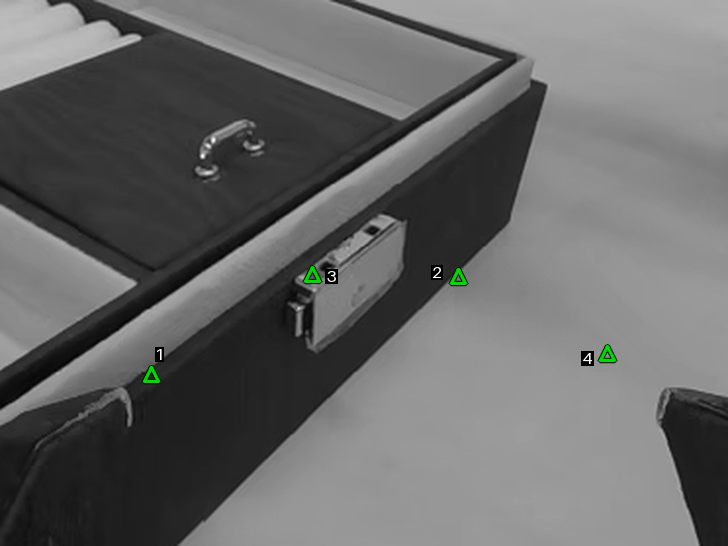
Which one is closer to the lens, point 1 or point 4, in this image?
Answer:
point 1
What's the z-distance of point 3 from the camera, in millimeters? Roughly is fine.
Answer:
about 157 millimetres
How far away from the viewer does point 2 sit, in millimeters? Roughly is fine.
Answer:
about 251 millimetres
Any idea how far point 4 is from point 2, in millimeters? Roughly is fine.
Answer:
about 52 millimetres
